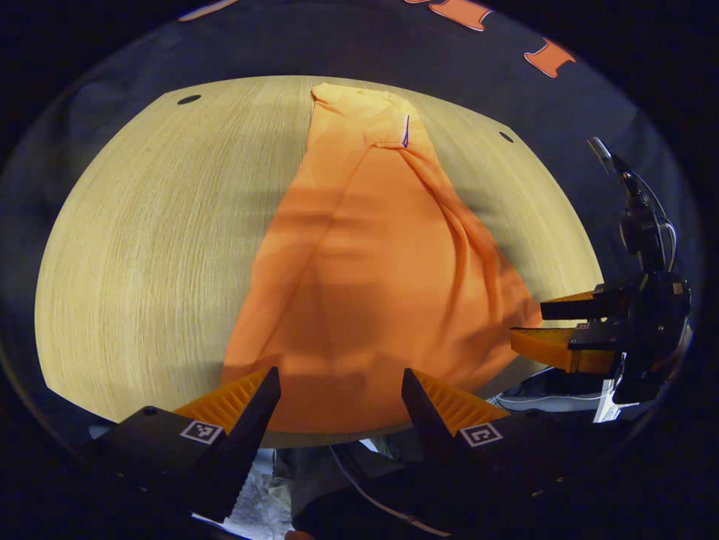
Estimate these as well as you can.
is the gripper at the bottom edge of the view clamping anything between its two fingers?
no, its fingers are open with the orange fabric lying between and beyond them.

Where along the depth axis is the wooden table at column 148, row 247, counting from the camera? No need to be exact.
159 millimeters

Give me the range from the camera to the orange shirt at column 358, row 301. No need to be exact.
187 millimeters

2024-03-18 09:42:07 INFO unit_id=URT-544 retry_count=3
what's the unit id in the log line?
URT-544

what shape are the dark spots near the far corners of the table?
round or oval

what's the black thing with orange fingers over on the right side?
another robot gripper

